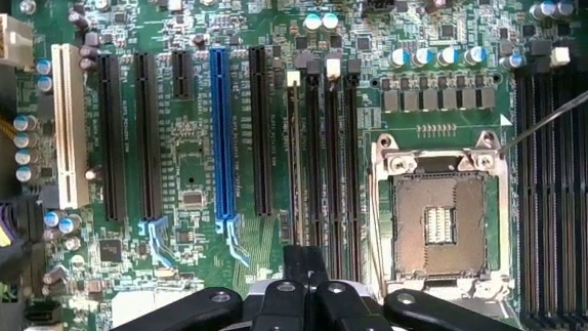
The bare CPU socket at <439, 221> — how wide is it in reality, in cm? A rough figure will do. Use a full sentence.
The real width of the bare CPU socket at <439, 221> is roughly 5 cm.
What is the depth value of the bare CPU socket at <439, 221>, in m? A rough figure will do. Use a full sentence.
In camera coordinates, the bare CPU socket at <439, 221> has a depth of 0.22 m.
